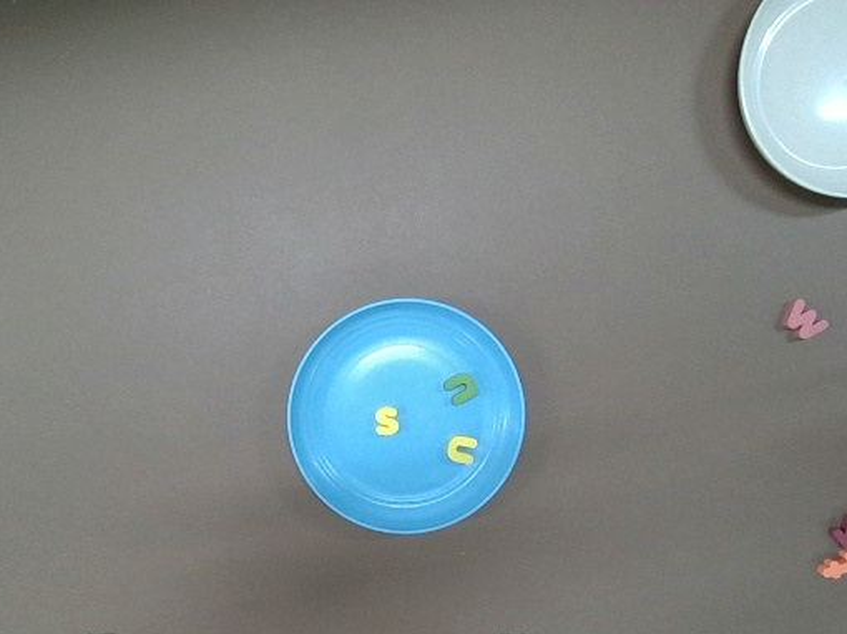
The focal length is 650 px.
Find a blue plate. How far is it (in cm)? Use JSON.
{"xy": [406, 410], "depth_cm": 55.1}
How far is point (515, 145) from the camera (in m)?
0.53
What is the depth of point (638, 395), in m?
0.55
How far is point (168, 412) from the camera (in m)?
0.56
